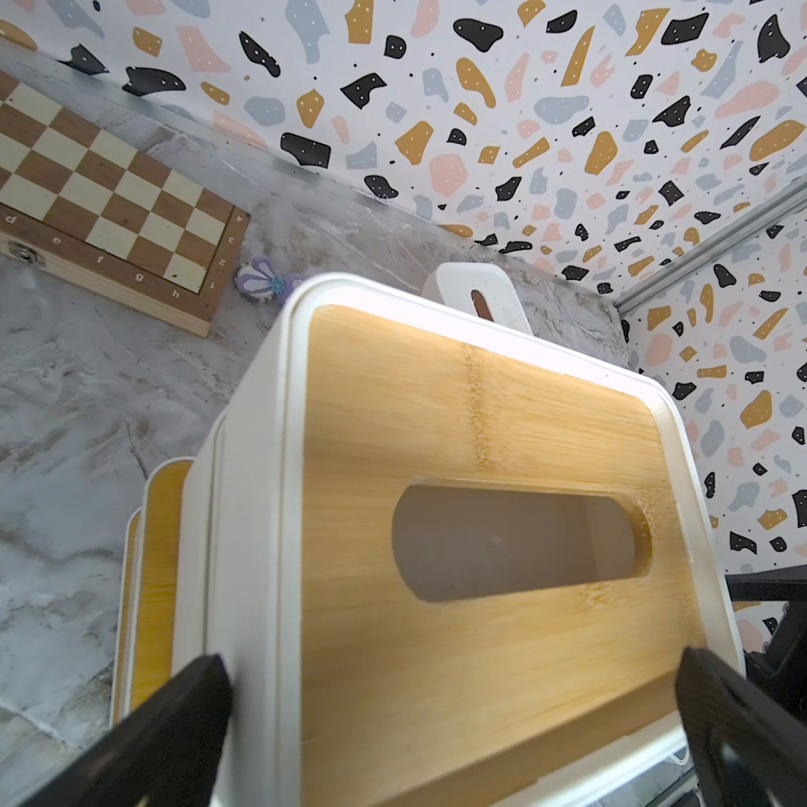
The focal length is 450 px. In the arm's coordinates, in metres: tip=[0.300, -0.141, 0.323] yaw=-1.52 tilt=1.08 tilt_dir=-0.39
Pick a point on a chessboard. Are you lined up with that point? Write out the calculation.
Chessboard: pixel (29, 161)
Where the gripper would land if it went straight down: (431, 675)
Error right in the picture ≈ -0.175 m
Error up in the picture ≈ 0.305 m
Picture right, in the arm's axes = (cos(yaw), sin(yaw)) = (cos(-1.52), sin(-1.52)) = (0.051, -0.999)
Picture up, in the arm's axes = (-sin(yaw), cos(yaw)) = (0.999, 0.051)
Move = error right × picture right + error up × picture up = -0.175 × (0.051, -0.999) + 0.305 × (0.999, 0.051) = (0.296, 0.190) m
Goal = tip + move = (0.300, -0.141) + (0.296, 0.190) = (0.596, 0.049) m
Distance to move = √(0.296² + 0.190²) = 0.352 m
Lined up (within 0.02 m)? 0.352 ≥ 0.02, so no
